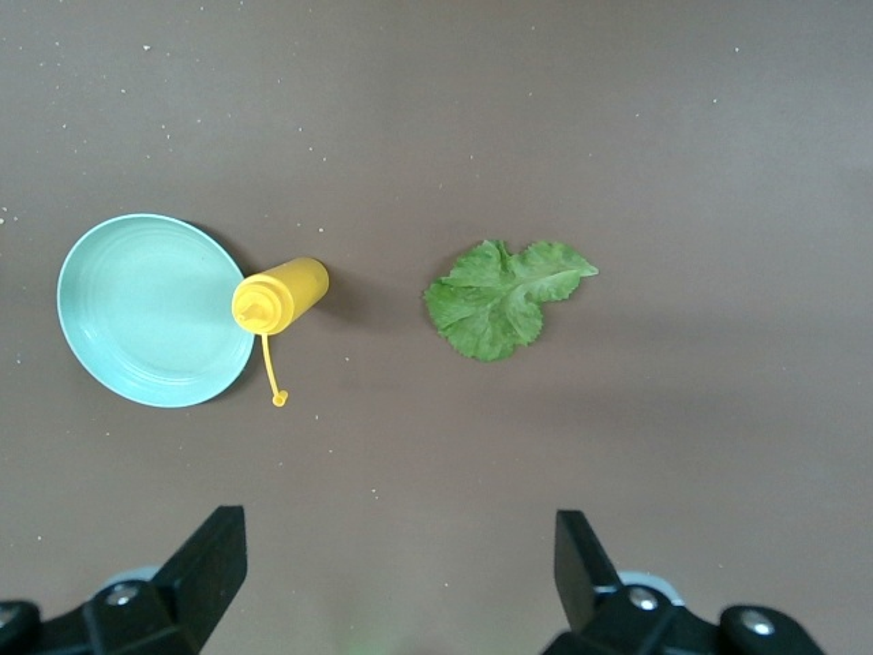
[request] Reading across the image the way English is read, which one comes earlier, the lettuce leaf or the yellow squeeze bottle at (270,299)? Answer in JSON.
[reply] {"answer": "the yellow squeeze bottle"}
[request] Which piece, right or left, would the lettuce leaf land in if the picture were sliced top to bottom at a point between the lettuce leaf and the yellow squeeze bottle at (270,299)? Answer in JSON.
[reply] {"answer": "right"}
